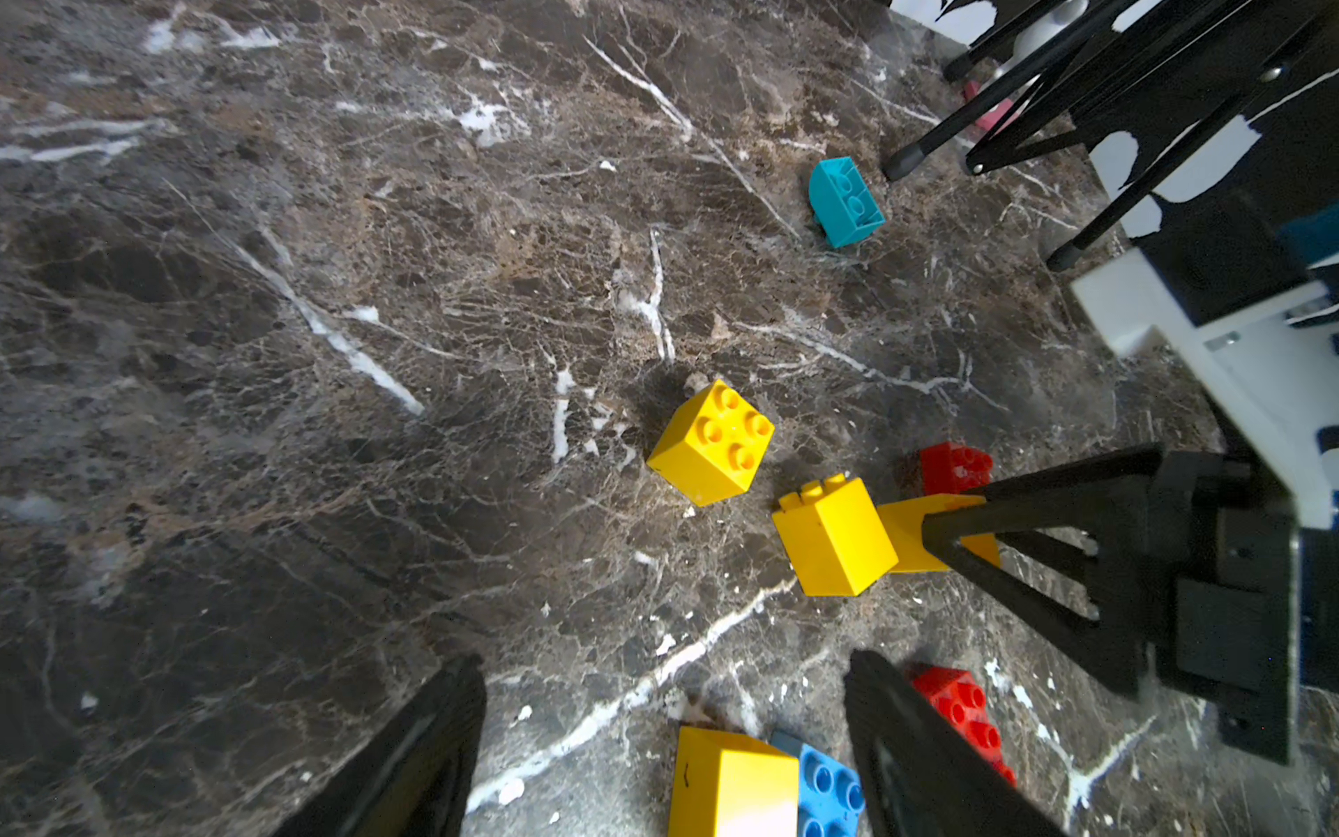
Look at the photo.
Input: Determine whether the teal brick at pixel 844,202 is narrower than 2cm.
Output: No.
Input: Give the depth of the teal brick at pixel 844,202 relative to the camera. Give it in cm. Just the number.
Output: 29.9
